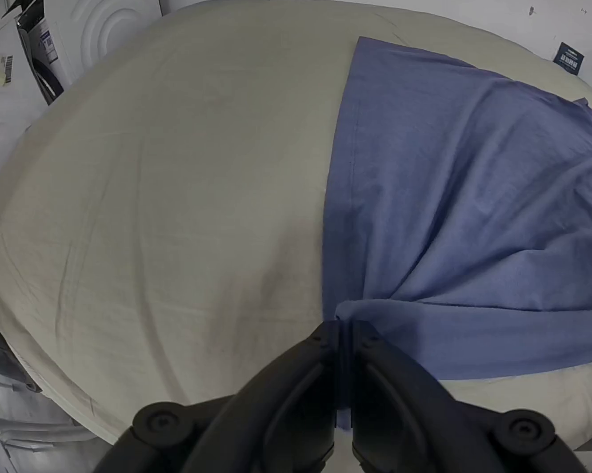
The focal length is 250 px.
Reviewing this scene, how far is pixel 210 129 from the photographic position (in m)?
0.234

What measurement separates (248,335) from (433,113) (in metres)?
0.264

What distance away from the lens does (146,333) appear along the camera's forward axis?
5.67 inches

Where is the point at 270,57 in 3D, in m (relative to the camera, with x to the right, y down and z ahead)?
(-0.050, -0.258, 0.309)

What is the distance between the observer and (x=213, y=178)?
0.660 ft

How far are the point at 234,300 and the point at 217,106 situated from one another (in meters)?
0.214

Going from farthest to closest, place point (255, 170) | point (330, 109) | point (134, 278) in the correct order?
point (330, 109) > point (255, 170) > point (134, 278)

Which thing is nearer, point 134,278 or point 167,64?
point 134,278

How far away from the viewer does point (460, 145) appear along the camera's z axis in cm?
19.0

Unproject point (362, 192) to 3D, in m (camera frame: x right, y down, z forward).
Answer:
(0.048, -0.032, 0.179)

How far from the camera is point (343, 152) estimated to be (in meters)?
0.199

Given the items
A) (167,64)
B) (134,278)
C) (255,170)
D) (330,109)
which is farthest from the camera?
(167,64)

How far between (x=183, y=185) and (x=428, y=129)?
0.230 meters

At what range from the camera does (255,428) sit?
0.165 feet

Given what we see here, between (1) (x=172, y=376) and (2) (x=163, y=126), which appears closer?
(1) (x=172, y=376)

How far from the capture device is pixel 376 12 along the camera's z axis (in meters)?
0.495

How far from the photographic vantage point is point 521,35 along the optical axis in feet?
1.645

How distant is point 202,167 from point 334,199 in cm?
12.0

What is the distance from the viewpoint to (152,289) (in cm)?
16.0

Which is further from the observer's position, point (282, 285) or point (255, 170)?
point (255, 170)

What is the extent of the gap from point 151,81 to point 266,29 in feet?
0.801

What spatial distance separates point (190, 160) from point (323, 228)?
5.52 inches

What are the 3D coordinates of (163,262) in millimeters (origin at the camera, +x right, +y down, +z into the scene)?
(-97, 20, 169)
